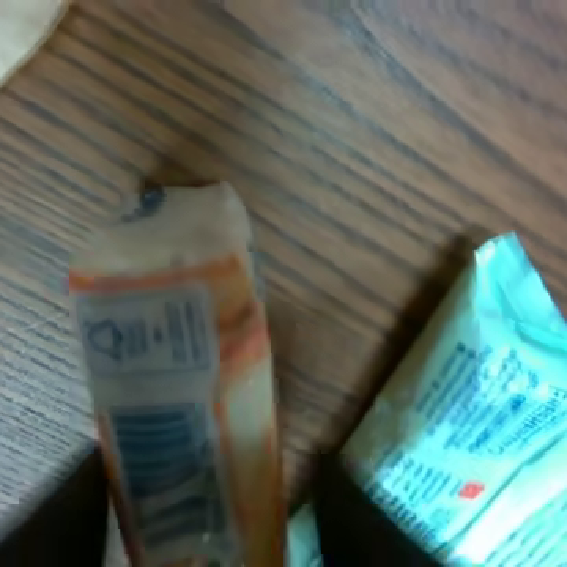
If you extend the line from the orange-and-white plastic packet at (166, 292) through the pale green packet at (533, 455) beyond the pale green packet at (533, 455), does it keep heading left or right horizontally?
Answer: Right
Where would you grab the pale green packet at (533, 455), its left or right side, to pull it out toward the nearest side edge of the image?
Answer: Right
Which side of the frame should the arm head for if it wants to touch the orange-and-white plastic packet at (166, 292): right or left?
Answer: Left
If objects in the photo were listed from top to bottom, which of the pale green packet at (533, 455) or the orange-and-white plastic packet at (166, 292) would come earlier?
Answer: The orange-and-white plastic packet
